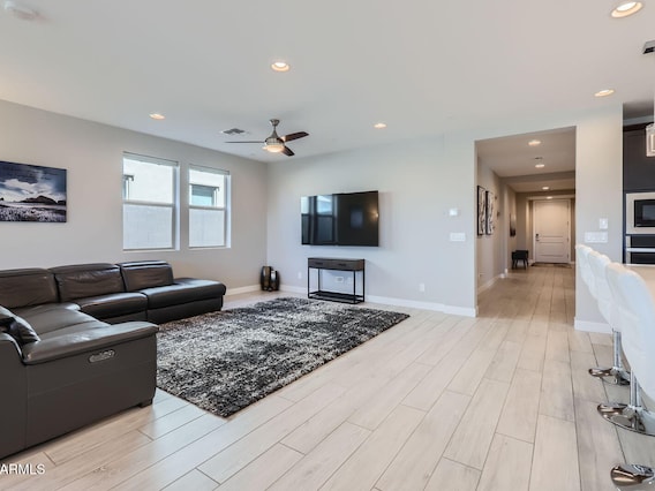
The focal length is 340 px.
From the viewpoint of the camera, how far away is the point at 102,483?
5.20 feet

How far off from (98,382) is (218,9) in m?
2.52

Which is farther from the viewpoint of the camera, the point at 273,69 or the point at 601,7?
the point at 273,69

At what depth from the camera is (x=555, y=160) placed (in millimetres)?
6657

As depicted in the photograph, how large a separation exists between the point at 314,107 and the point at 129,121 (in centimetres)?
261

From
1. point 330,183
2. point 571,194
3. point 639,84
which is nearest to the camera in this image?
point 639,84

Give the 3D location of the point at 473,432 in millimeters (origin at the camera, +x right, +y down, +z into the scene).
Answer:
(866, 1111, 1979)

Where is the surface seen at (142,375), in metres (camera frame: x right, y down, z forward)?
(-1.23, 0.87, 2.26)

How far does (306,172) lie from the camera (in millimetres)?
6644

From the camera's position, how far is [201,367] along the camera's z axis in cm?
293

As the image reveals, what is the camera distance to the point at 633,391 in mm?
2130

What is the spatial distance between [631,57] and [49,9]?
4503 mm

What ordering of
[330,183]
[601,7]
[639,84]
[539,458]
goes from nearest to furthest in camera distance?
[539,458], [601,7], [639,84], [330,183]

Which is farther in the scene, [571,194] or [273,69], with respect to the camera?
[571,194]

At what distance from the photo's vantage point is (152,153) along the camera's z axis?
17.4ft

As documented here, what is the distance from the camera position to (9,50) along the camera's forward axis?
111 inches

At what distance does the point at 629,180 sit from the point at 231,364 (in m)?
4.80

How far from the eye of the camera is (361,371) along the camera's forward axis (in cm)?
289

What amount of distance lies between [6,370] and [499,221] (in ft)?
30.1

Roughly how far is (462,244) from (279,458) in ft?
13.0

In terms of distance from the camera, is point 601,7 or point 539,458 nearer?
point 539,458

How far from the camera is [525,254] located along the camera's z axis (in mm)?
10473

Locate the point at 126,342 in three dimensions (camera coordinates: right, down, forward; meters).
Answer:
(-1.29, 0.63, 2.18)
